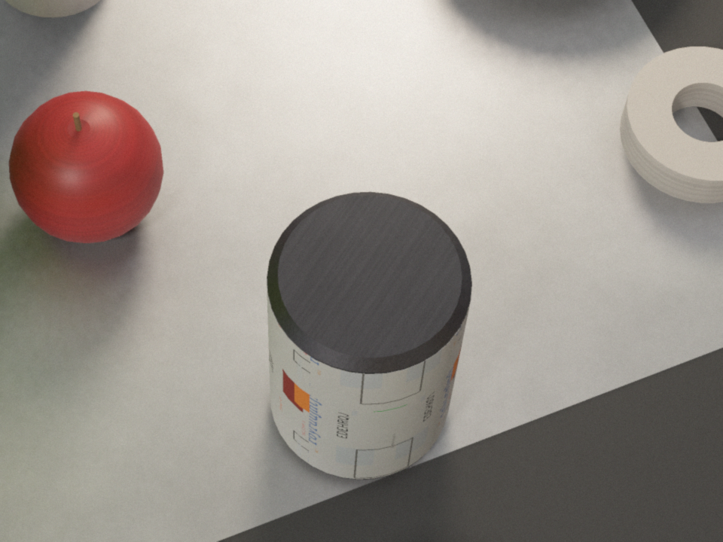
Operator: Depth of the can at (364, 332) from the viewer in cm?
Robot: 58.6
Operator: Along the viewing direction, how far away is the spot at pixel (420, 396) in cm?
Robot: 61.5
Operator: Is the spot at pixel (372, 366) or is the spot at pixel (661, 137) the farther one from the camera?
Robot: spot at pixel (661, 137)
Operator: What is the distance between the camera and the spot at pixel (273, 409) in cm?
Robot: 67.3
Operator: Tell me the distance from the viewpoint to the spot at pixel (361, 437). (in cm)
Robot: 63.4
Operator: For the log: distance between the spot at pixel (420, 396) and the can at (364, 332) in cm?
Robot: 4.3
